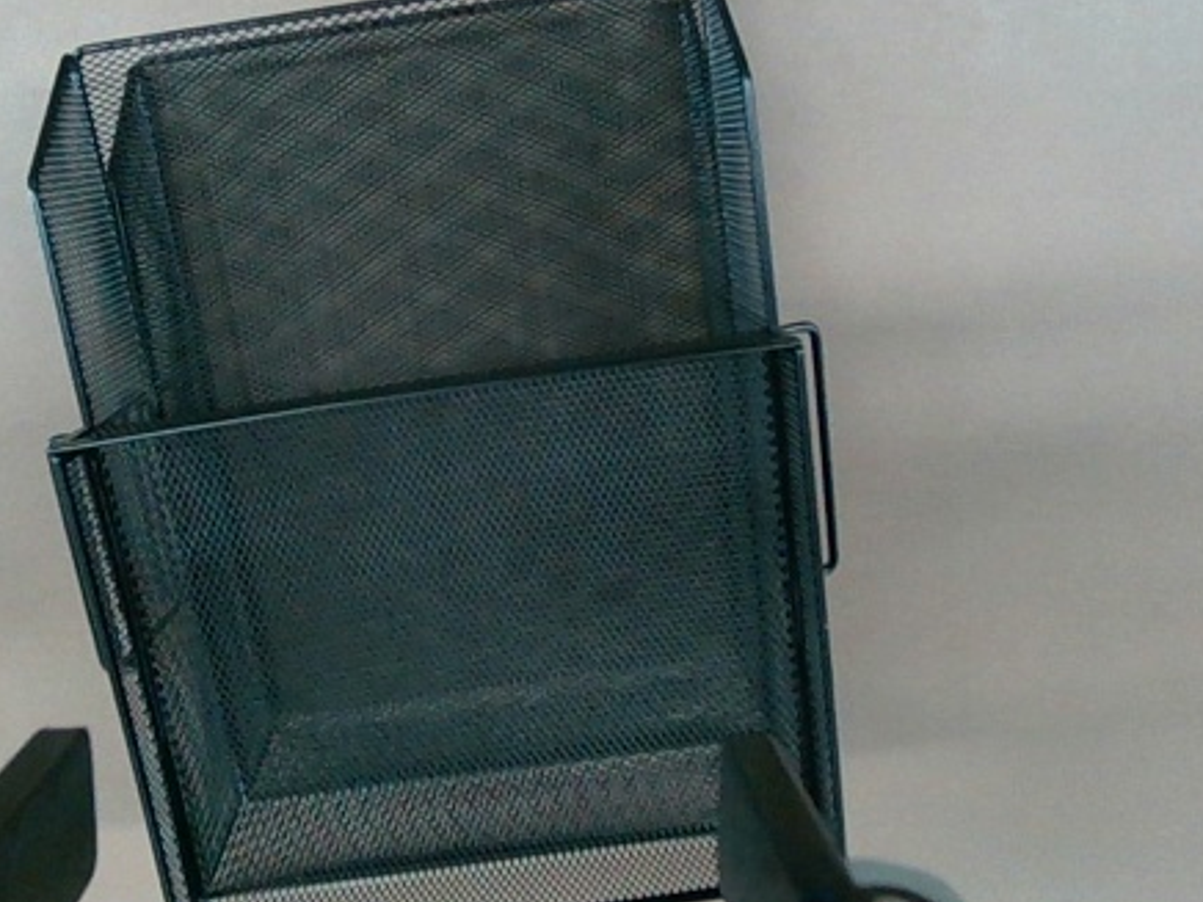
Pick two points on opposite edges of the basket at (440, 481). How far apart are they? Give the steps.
Real size ~ 25.3 cm
Opposite edges: (66, 519), (817, 408)
Size in the image = sqrt((817 - 66)**2 + (519 - 408)**2) = 759 px
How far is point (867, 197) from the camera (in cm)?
47.8
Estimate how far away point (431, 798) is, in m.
0.463
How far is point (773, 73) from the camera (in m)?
0.467
